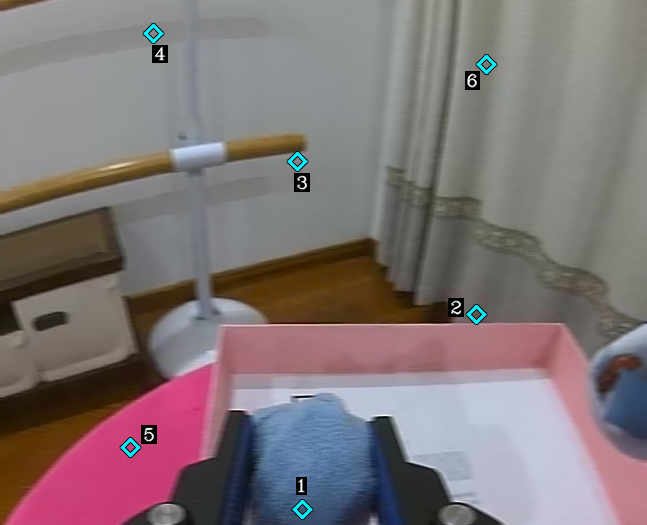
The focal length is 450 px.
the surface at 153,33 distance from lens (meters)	1.16
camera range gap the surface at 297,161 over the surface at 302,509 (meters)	1.57
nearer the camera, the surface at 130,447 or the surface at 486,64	surface at 130,447
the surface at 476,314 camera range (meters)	1.49
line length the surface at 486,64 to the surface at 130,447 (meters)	1.32
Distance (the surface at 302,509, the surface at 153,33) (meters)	1.39
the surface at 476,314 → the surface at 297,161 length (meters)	0.83
